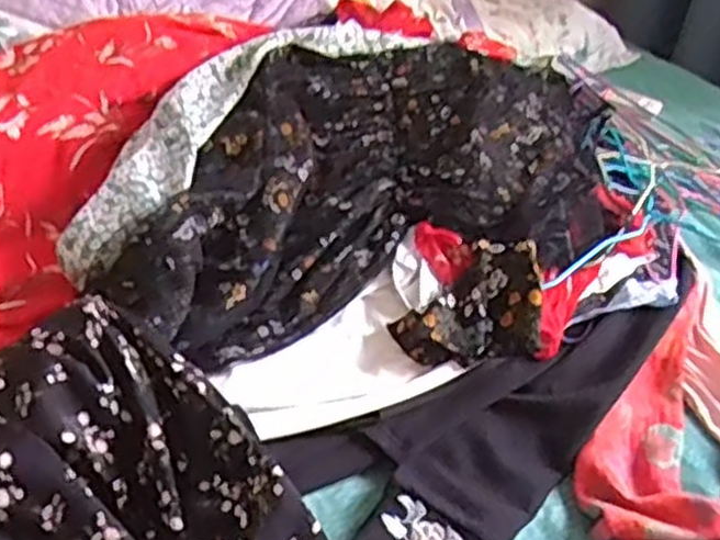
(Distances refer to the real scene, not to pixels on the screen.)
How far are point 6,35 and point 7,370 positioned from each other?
48.6cm

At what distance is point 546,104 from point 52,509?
2.531 feet

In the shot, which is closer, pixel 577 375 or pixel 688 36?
pixel 577 375

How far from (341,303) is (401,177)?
0.174 m

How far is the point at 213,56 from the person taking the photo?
95.6 cm

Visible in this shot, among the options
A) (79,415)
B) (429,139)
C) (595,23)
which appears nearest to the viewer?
(79,415)

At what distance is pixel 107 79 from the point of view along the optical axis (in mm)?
908

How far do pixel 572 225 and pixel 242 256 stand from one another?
355 mm

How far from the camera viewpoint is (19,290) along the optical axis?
0.775 meters

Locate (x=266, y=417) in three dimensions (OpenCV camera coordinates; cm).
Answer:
(-8.2, 12.9, 72.9)

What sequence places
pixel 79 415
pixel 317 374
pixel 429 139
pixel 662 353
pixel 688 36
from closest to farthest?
1. pixel 79 415
2. pixel 317 374
3. pixel 662 353
4. pixel 429 139
5. pixel 688 36

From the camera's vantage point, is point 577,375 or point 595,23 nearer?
point 577,375

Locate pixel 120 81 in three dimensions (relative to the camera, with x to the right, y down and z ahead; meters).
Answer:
(-0.261, -0.205, 0.913)

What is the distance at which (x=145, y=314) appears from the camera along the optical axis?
2.348 ft

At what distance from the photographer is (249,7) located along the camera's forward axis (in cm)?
109.4

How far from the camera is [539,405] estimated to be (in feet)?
2.589

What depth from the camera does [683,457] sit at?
0.763 m

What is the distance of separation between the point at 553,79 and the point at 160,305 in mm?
668

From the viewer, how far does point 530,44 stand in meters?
1.314

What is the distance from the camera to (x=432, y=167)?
916 mm

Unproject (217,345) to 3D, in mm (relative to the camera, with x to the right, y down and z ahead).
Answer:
(-127, 67, 749)

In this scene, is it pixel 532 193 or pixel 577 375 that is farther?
pixel 532 193

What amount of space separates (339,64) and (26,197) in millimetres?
399
